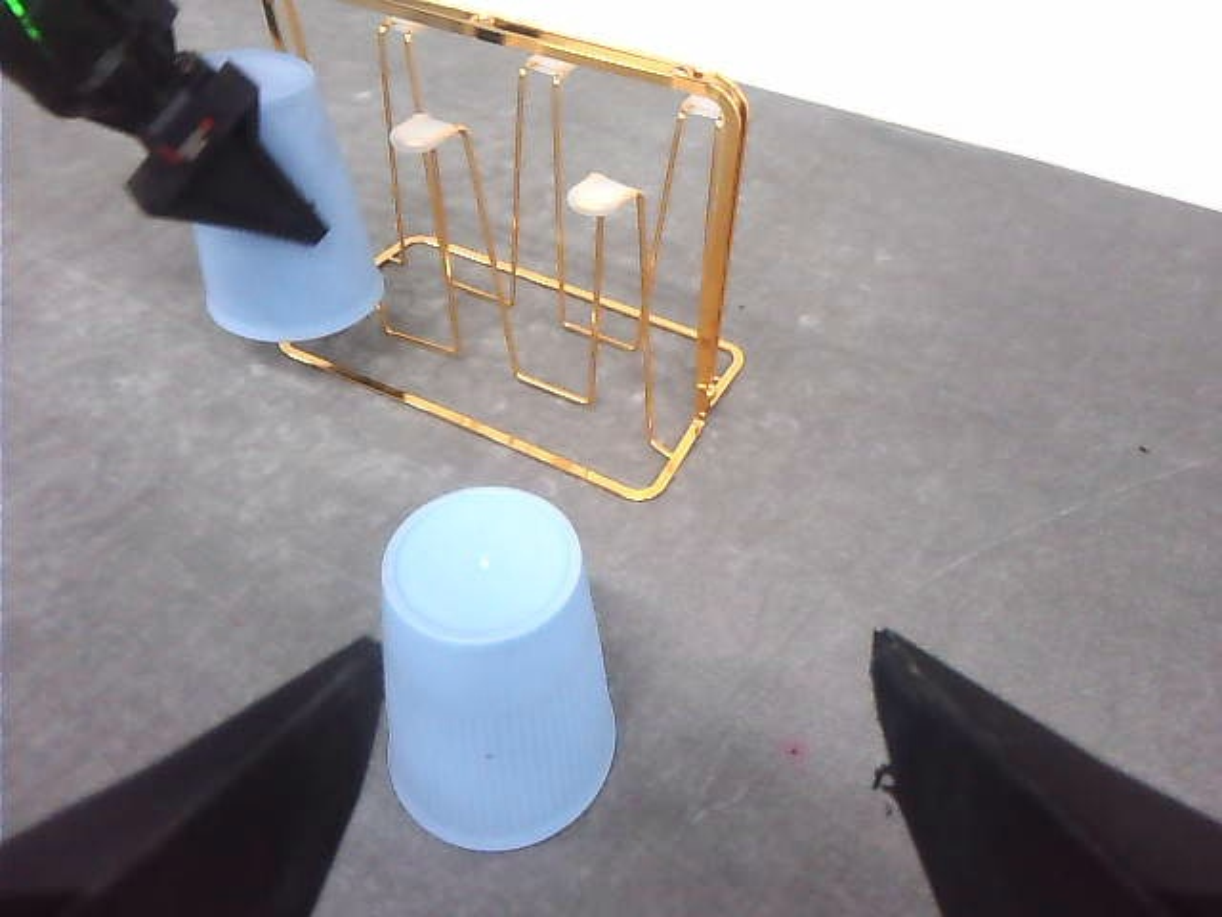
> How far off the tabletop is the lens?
12.0 inches
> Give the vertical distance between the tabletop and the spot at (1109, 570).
0.0 inches
